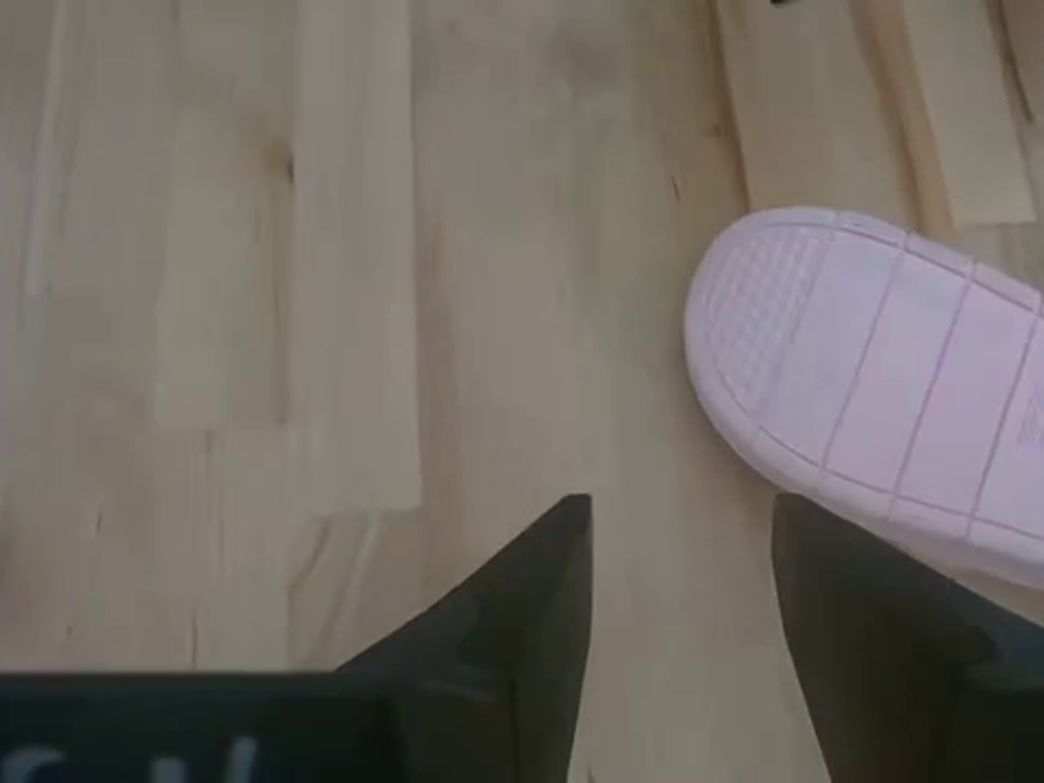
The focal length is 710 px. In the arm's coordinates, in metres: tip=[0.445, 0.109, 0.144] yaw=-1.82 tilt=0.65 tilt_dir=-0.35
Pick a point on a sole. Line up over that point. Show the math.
Sole: at (979, 414)
Spot straight below the gripper: (621, 568)
Error right in the image: about 0.113 m
Error up in the image: about 0.046 m
Image right, in the arm's axes = (cos(yaw), sin(yaw)) = (cos(-1.82), sin(-1.82)) = (-0.247, -0.969)
Image up, in the arm's axes = (-sin(yaw), cos(yaw)) = (0.969, -0.247)
Move = error right * image right + error up * image up = 0.113 * (-0.247, -0.969) + 0.046 * (0.969, -0.247) = (0.017, -0.121) m
Target = tip + move = (0.445, 0.109) + (0.017, -0.121) = (0.462, -0.012) m
Distance to move = sqrt(0.017^2 + (-0.121)^2) = 0.122 m
Lined up before the move (within 0.02 m)? 0.122 >= 0.02, so no
